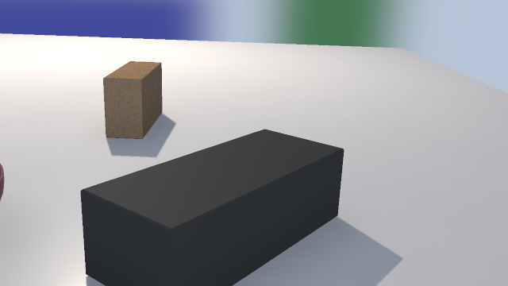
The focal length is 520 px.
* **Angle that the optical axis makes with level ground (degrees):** 18
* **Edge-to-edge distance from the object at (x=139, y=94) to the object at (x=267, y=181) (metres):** 0.163
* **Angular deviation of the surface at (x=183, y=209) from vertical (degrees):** 90
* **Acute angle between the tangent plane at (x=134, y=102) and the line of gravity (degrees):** 0
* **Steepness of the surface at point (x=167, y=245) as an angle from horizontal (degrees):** 90
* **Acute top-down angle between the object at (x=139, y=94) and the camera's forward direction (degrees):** 0
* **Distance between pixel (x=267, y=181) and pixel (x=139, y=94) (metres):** 0.249
